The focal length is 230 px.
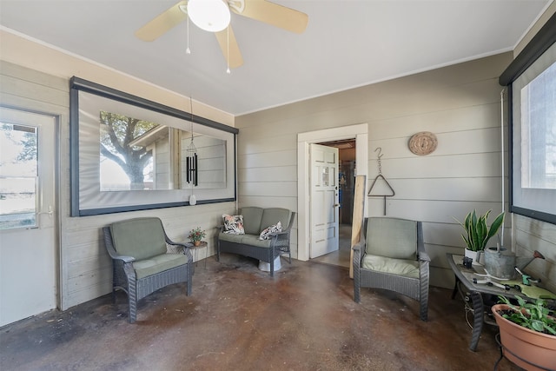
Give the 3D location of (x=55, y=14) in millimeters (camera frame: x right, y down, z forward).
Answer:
(-1843, -1416, 1886)

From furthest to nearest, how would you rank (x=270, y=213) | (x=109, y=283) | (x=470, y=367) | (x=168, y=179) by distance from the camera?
(x=270, y=213)
(x=168, y=179)
(x=109, y=283)
(x=470, y=367)

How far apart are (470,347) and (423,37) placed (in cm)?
274

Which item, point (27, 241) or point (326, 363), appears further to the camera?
point (27, 241)

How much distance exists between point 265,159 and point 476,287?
3.28m

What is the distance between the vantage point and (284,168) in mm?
4012

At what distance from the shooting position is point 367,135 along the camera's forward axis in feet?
10.5

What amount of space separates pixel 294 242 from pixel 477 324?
8.26ft

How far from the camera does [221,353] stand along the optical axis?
1775 millimetres

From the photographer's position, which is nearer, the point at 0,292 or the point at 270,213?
the point at 0,292

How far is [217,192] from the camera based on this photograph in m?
4.09

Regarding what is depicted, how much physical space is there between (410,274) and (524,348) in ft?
3.06

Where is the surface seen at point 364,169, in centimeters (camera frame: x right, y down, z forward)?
(122, -22, 321)

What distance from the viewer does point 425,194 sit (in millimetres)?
2854

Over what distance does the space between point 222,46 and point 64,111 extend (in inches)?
74.7

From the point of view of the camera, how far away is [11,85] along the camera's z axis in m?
2.06

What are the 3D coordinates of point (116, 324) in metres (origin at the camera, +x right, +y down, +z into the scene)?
(-1.51, 1.31, 2.14)

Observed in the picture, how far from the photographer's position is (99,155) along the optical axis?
2.58 metres

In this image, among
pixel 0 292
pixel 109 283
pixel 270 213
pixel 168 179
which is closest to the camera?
pixel 0 292

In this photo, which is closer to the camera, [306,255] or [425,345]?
[425,345]

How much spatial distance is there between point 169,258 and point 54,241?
45.5 inches

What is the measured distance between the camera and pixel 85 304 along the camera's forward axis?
2.48m

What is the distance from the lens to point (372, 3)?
5.82ft
